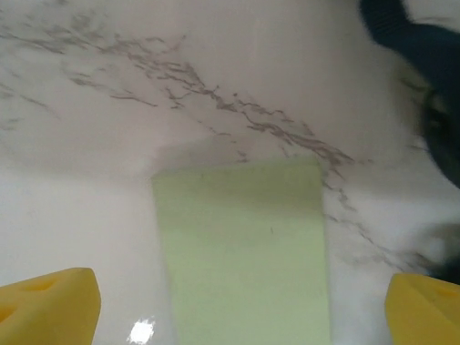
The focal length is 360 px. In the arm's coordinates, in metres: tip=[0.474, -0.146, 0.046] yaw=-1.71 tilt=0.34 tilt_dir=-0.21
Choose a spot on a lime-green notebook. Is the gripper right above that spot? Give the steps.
Lime-green notebook: at (223, 237)
Going straight down, the gripper lands at: (243, 274)
Gap right in the image ≈ -0.007 m
Gap up in the image ≈ 0.013 m
Image right, in the arm's axes = (cos(yaw), sin(yaw)) = (cos(-1.71), sin(-1.71)) = (-0.139, -0.990)
Image up, in the arm's axes = (-sin(yaw), cos(yaw)) = (0.990, -0.139)
Move = gap right · image right + gap up · image up = -0.007 · (-0.139, -0.990) + 0.013 · (0.990, -0.139) = (0.014, 0.005) m
Goal = tip + move = (0.474, -0.146) + (0.014, 0.005) = (0.488, -0.141) m
Length of the move = √(0.014² + 0.005²) = 0.015 m
Lined up (within 0.02 m)? 0.015 < 0.02, so yes
